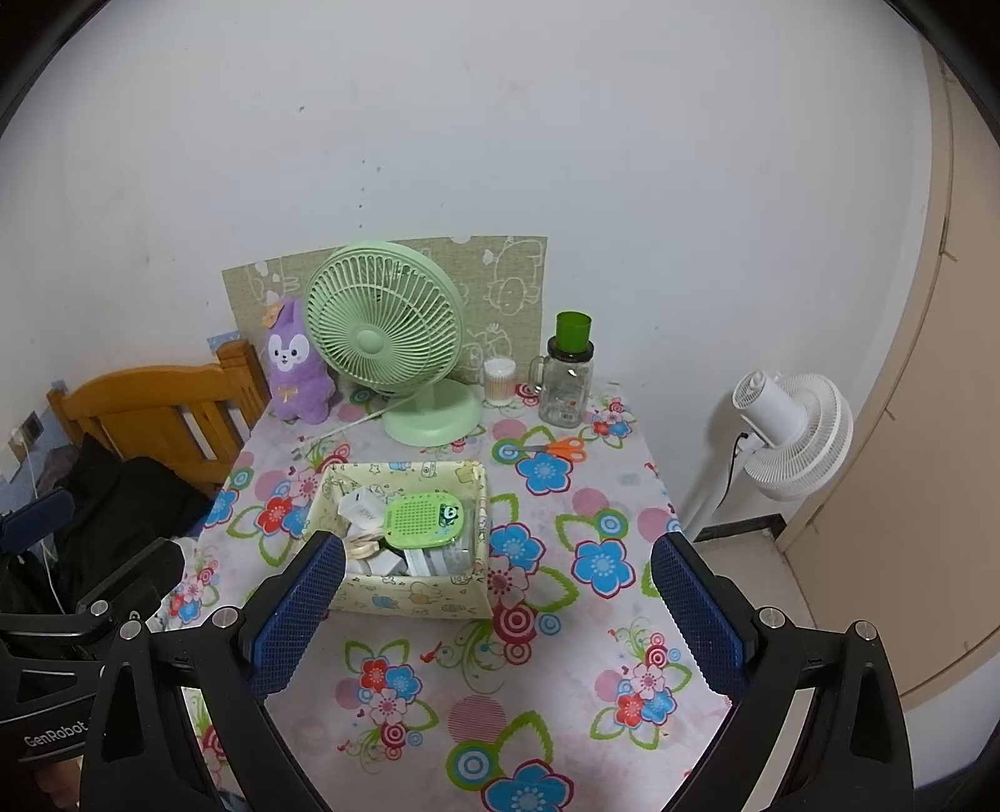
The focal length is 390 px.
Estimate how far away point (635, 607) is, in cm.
39.5
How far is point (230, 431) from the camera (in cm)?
74.6
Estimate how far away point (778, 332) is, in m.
0.69
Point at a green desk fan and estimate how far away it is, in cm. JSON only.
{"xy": [383, 314], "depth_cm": 40.9}
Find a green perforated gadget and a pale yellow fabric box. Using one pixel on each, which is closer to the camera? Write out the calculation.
Green perforated gadget: at (418, 519), depth ~ 41.2 cm
Pale yellow fabric box: at (439, 596), depth ~ 33.7 cm
Depths: 33.7 < 41.2
Answer: pale yellow fabric box
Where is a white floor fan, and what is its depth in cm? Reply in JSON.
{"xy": [800, 418], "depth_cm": 59.7}
